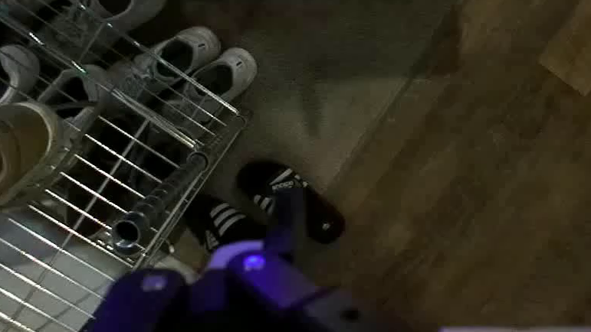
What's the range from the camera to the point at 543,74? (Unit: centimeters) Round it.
~131 centimeters
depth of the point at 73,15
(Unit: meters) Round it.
~1.14 meters
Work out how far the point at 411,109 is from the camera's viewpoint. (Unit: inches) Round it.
~53 inches
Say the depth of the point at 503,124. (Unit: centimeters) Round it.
~134 centimeters
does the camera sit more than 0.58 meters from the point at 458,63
Yes
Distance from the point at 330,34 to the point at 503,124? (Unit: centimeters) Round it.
~48 centimeters
